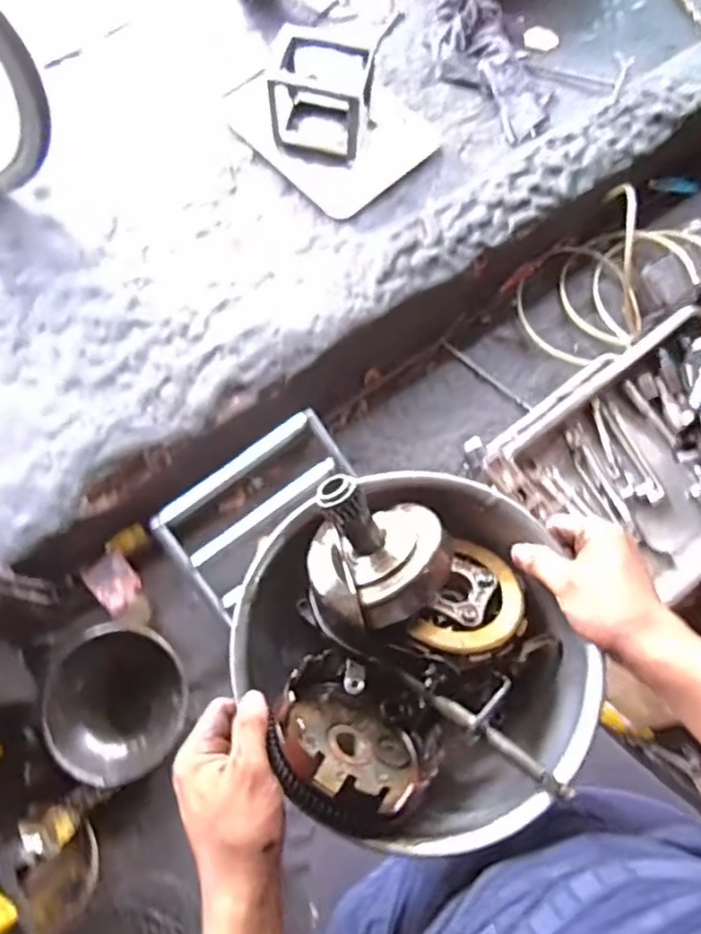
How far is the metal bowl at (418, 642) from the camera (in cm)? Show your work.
Opposite edges: (416, 472), (416, 856)
True span ~ 28.4 cm
Span in pixels = 856 - 472 = 384 px
Focal length ~ 660 px
Depth = focal length * true span / span in pixels = 660 * 28.4 / 384 = 48.8 cm
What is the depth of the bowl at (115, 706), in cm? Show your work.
Opposite edges: (115, 622), (115, 789)
True span ~ 33.9 cm
Span in pixels = 789 - 622 = 167 px
Depth = focal length * true span / span in pixels = 660 * 33.9 / 167 = 134.0 cm
